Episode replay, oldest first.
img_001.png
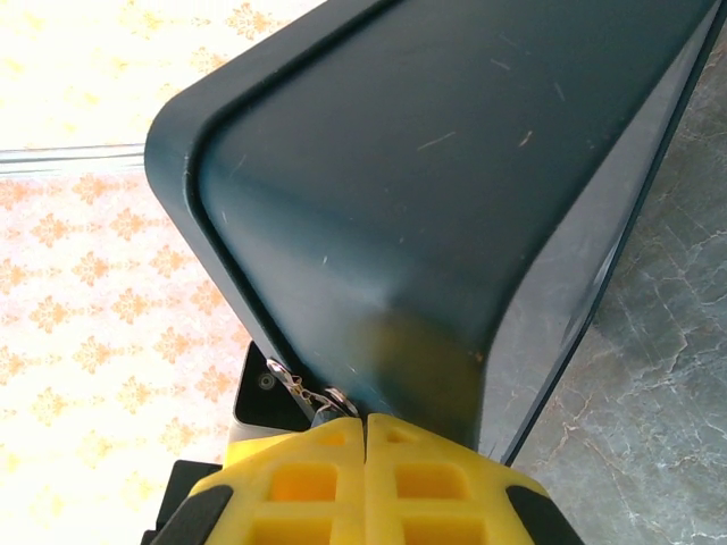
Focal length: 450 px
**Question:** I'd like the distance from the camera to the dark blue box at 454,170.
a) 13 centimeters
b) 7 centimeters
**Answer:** b

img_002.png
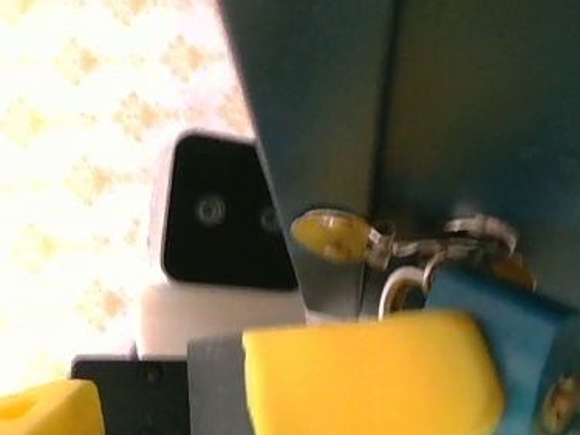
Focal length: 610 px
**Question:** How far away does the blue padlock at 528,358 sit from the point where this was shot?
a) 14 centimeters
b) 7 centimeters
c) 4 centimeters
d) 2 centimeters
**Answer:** b

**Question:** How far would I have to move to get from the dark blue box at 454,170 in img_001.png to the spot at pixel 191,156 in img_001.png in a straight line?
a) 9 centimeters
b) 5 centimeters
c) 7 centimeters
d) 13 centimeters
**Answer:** b

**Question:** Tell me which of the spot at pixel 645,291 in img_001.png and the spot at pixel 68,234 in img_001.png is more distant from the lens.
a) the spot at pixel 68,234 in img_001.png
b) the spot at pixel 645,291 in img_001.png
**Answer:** a

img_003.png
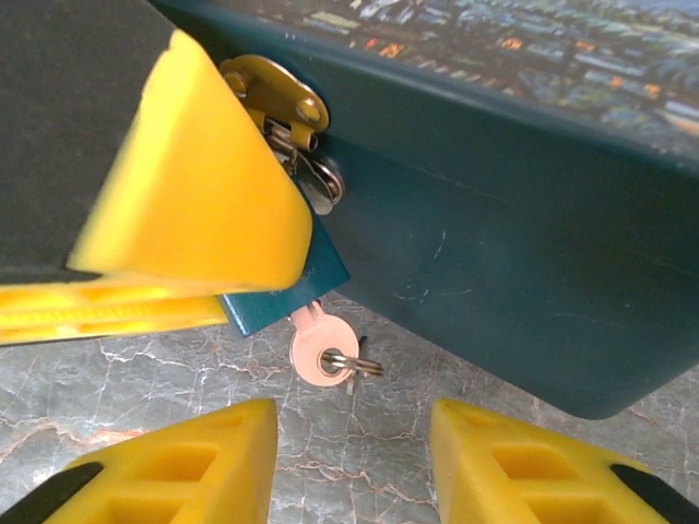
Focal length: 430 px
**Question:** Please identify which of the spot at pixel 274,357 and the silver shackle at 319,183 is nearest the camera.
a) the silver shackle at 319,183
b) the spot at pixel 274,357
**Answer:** a

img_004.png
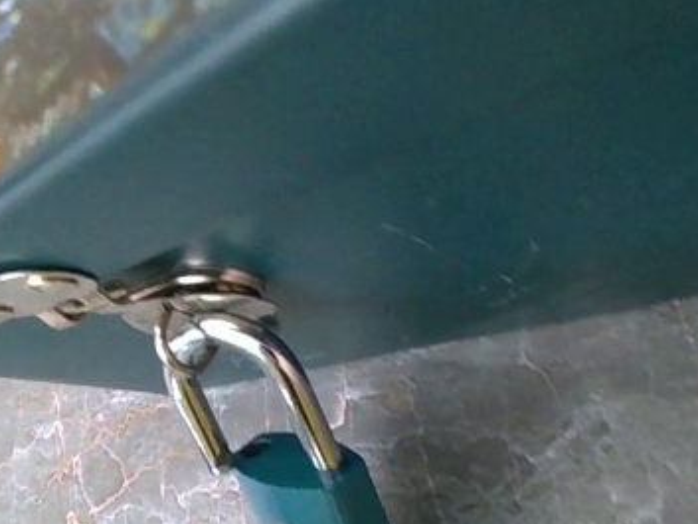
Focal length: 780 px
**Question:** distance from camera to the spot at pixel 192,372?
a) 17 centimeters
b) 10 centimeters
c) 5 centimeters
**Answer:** b

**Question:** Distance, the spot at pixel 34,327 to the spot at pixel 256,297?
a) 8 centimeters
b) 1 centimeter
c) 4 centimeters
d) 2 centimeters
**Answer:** c

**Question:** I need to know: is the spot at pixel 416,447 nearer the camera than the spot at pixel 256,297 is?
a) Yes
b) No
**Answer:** b

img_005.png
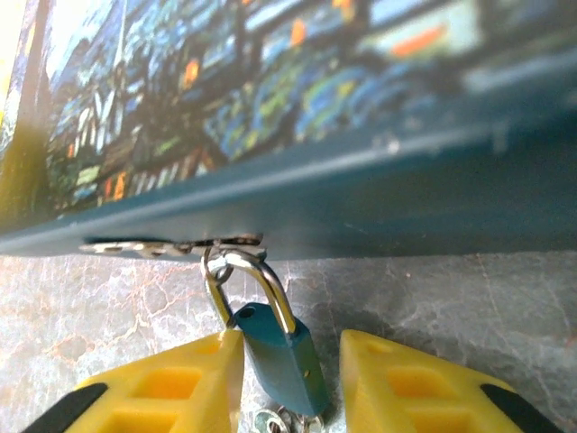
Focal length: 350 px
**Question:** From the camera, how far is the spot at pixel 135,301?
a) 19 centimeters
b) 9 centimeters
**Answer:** a

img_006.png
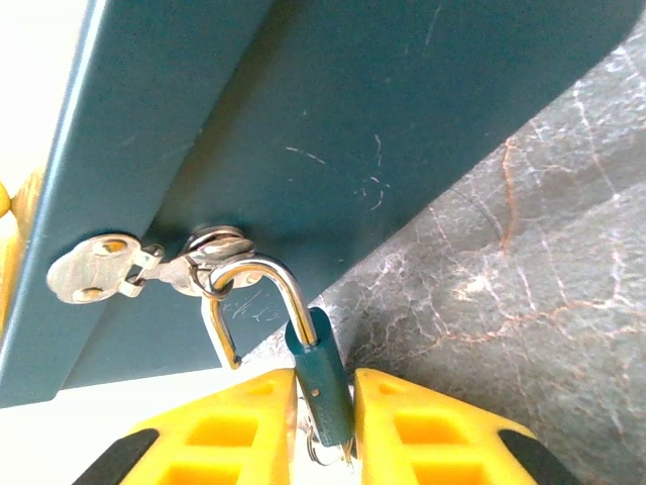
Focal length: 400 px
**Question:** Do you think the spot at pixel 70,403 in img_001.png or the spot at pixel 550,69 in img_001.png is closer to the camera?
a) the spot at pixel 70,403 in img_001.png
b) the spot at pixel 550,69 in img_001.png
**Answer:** b

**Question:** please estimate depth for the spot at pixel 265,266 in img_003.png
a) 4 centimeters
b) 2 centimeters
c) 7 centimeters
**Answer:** c

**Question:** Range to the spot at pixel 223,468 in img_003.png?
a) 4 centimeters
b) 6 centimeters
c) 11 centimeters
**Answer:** b

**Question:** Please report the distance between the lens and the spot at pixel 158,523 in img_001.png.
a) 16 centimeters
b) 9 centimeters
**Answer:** a

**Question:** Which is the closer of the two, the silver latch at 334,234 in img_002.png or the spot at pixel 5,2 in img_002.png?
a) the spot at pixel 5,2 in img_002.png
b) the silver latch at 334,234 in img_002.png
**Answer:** b

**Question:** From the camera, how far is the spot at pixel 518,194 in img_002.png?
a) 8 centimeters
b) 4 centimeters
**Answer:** a

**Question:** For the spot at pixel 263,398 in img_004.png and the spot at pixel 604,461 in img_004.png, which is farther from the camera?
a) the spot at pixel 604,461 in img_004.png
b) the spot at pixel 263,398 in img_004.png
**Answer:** b

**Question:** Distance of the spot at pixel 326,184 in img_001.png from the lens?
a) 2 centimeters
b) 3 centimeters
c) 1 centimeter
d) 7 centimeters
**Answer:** d

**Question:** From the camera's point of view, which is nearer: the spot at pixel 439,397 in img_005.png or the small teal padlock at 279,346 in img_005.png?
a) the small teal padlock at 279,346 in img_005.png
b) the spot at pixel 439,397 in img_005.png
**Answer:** b

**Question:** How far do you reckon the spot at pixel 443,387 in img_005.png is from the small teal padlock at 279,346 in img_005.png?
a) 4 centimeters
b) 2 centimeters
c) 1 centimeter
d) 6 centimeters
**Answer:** a

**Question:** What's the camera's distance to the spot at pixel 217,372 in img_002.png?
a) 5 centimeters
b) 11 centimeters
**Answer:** b

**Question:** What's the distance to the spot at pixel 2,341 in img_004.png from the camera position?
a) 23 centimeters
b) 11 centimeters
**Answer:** b

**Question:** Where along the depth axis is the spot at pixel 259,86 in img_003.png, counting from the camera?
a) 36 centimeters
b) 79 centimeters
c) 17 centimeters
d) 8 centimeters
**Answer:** d

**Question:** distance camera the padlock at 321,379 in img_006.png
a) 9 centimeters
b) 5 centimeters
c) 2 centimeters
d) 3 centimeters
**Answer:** a

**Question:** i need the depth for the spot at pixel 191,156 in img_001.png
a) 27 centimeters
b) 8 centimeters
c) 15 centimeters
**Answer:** b

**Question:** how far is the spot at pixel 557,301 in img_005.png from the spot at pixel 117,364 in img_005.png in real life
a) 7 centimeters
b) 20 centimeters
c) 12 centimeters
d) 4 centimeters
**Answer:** b

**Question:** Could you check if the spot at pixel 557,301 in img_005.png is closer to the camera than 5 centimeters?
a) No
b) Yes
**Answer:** a

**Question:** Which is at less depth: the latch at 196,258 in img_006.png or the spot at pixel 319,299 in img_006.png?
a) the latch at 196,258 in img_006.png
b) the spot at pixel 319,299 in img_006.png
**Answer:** a

